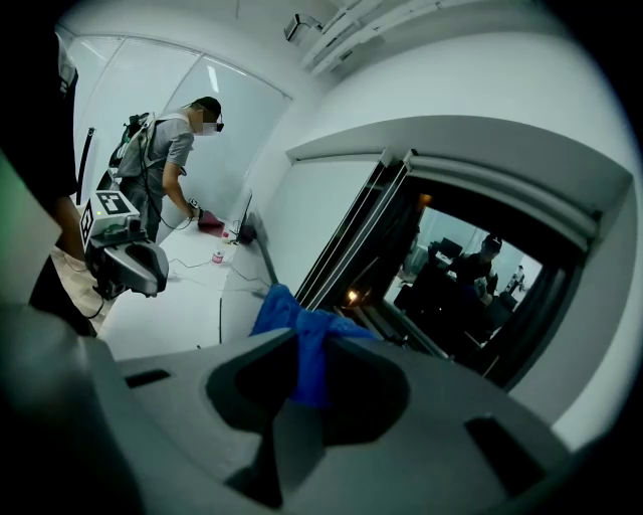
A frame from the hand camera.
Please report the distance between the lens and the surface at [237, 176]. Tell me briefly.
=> The range from the camera to the surface at [237, 176] is 144.3 cm.
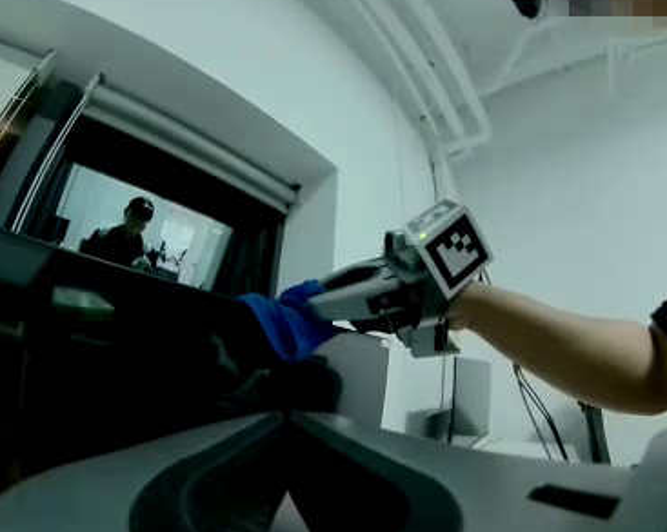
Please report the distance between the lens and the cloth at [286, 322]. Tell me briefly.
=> The range from the camera to the cloth at [286, 322] is 24.9 cm.
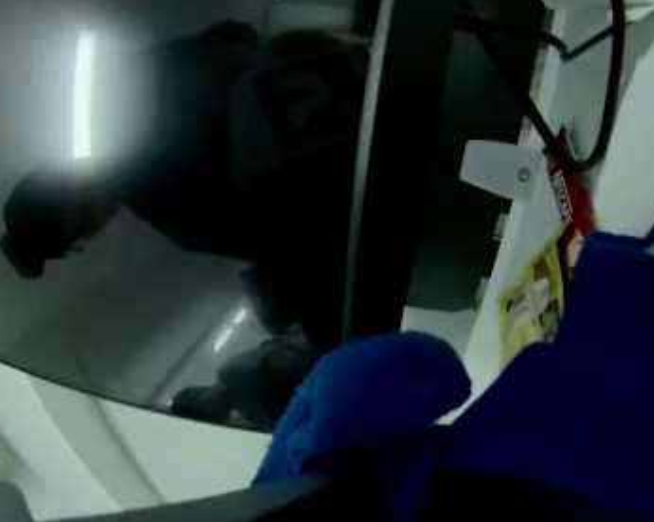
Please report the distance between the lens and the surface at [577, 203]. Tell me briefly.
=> The range from the camera to the surface at [577, 203] is 13.1 cm.
